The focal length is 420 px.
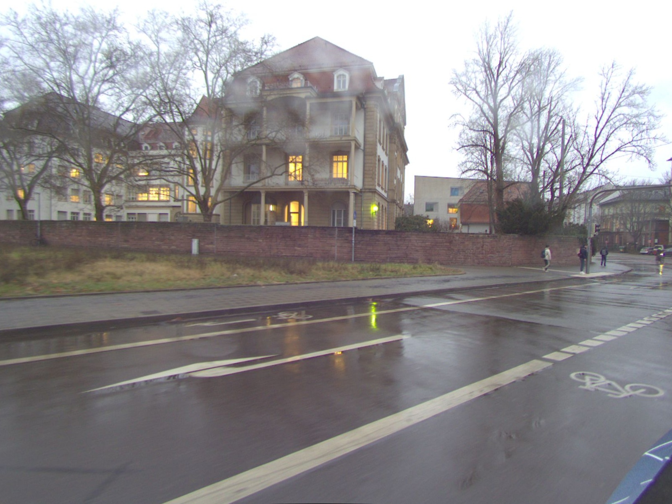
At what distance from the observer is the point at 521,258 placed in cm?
3126

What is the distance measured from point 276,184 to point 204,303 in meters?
31.8

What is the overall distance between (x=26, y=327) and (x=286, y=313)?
4782 millimetres

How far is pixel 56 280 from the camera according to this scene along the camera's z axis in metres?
11.0

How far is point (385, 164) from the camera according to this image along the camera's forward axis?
48498mm

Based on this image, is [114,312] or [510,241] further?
[510,241]

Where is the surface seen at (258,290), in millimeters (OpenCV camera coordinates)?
(-2250, 1055, 12012)

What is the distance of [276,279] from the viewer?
14.3 m

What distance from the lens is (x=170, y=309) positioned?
28.4 feet

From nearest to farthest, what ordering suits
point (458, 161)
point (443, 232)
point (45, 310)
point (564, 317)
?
point (45, 310), point (564, 317), point (443, 232), point (458, 161)

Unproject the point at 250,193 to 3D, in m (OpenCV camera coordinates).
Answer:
(-9.11, -5.94, 43.88)

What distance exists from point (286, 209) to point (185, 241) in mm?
14514

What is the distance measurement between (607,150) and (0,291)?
3670cm

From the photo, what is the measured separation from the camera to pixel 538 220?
3032cm

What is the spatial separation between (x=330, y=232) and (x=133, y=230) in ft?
53.7

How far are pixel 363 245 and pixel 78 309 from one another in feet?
71.7

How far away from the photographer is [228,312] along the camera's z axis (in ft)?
29.9

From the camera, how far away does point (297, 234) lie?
29.3m

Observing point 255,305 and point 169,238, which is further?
point 169,238

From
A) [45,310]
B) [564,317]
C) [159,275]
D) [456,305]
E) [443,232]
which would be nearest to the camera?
[45,310]

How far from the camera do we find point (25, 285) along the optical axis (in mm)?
10025

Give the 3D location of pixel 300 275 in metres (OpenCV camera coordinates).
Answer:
(-1.35, 0.85, 15.64)

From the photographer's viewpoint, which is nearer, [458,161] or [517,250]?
[517,250]
